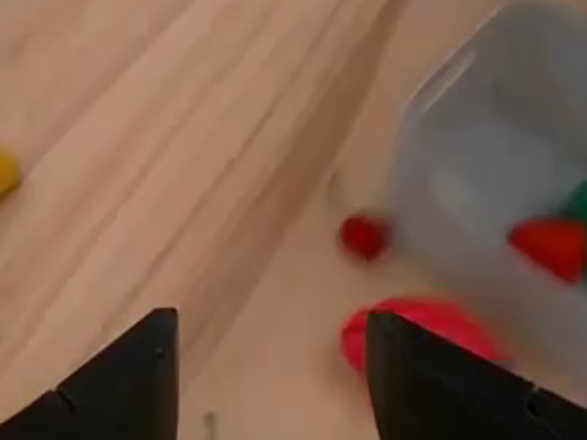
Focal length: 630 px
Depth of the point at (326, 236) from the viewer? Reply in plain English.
The z-distance from the camera to the point at (326, 236) is 0.354 m.
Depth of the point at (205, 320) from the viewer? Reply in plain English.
The z-distance from the camera to the point at (205, 320) is 0.316 m.
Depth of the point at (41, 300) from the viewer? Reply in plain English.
The z-distance from the camera to the point at (41, 300) is 0.305 m.
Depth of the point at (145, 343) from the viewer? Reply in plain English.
The z-distance from the camera to the point at (145, 343) is 0.088 m.
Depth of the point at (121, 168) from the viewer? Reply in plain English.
The z-distance from the camera to the point at (121, 168) is 0.354 m.
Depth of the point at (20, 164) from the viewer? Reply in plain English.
The z-distance from the camera to the point at (20, 164) is 0.344 m.
